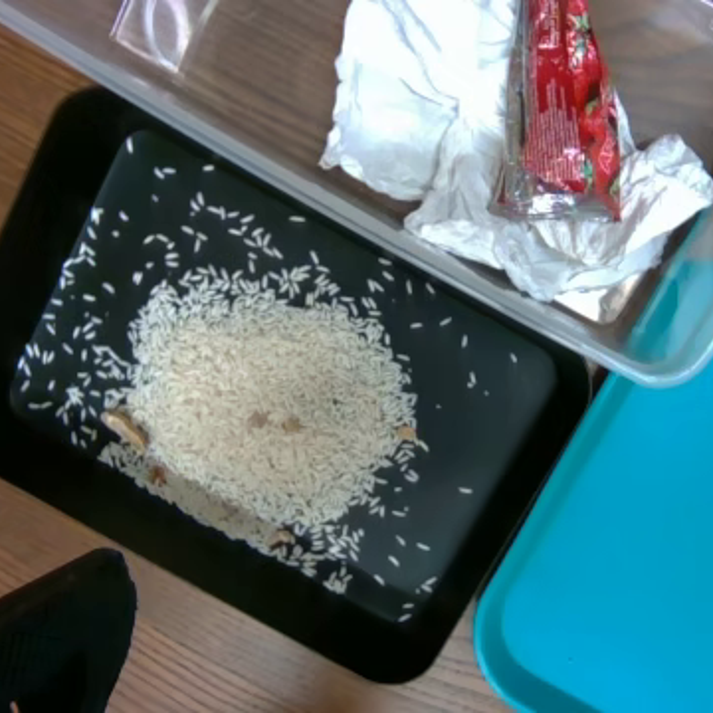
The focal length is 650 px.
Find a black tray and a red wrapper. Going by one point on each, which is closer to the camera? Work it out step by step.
Black tray: at (359, 636), depth ≈ 33.2 cm
Red wrapper: at (557, 181), depth ≈ 25.7 cm
Compare the depths: 25.7 < 33.2
Closer: red wrapper
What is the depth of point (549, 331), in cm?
25.3
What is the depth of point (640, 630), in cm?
33.4
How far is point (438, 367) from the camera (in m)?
0.322
